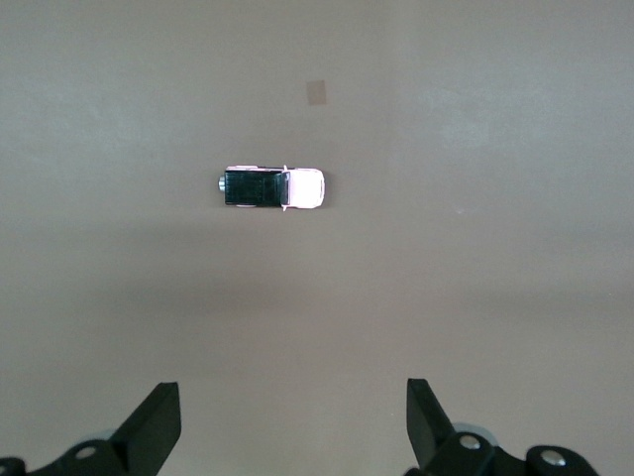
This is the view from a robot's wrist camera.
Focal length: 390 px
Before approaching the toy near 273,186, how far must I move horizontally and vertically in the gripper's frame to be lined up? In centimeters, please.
You'd move 4.8 centimeters to the left and 10.3 centimeters up.
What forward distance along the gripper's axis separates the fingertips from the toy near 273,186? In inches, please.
The toy near 273,186: 12.8 inches.
